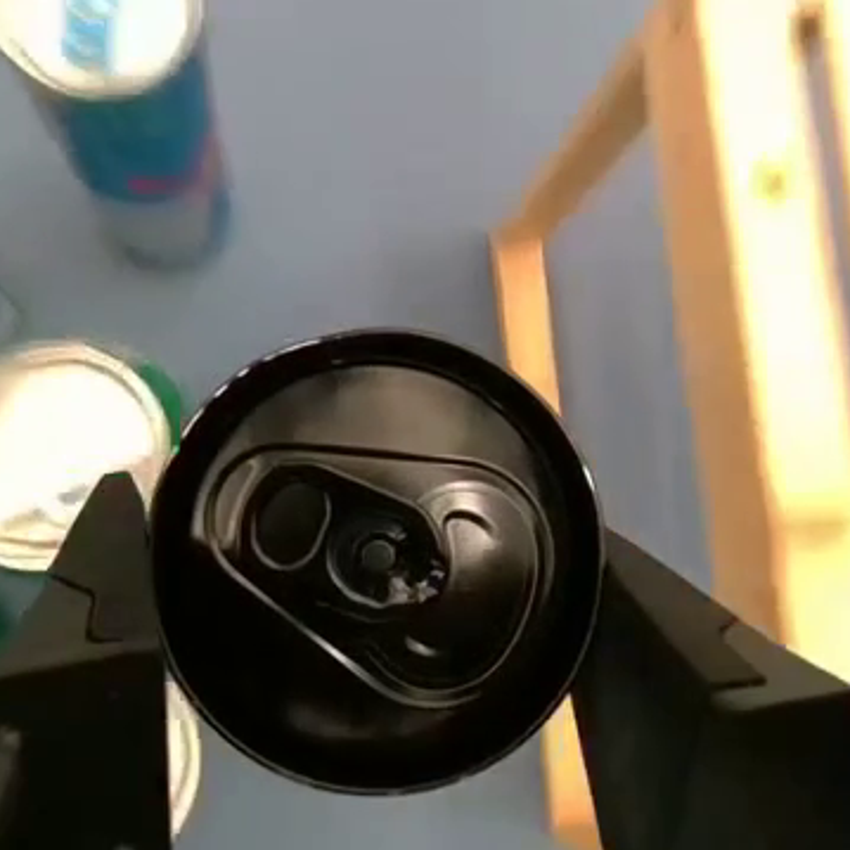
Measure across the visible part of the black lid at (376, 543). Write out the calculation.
Real size ≈ 5.6 cm
Endpoints: (376, 332), (376, 791)
Apparent size = 791 - 332 = 459 px
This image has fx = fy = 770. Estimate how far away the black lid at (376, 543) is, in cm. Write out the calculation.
Depth = focal length · real size / apparent size = 770 · 5.6 / 459 = 9.4 cm
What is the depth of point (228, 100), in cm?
32.7
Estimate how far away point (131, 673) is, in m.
0.061
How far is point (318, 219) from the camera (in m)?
0.326
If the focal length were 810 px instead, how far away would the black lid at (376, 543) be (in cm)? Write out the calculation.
Depth = focal length · real size / apparent size = 810 · 5.6 / 459 = 9.9 cm
